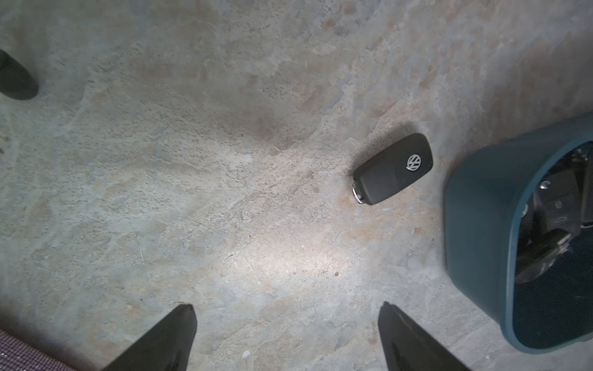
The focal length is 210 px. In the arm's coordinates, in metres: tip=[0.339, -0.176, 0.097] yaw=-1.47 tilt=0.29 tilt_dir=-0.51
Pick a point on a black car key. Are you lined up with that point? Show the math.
Black car key: at (402, 163)
Spot straight below the gripper: (271, 234)
Error right in the picture: about 0.101 m
Error up in the picture: about 0.056 m
Picture right, in the arm's axes = (cos(yaw), sin(yaw)) = (cos(-1.47), sin(-1.47)) = (0.101, -0.995)
Picture up, in the arm's axes = (-sin(yaw), cos(yaw)) = (0.995, 0.101)
Move = error right * picture right + error up * picture up = 0.101 * (0.101, -0.995) + 0.056 * (0.995, 0.101) = (0.066, -0.095) m
Target = tip + move = (0.339, -0.176) + (0.066, -0.095) = (0.405, -0.271) m
Distance to move = sqrt(0.066^2 + (-0.095)^2) = 0.116 m
Lined up (within 0.02 m)? 0.116 >= 0.02, so no
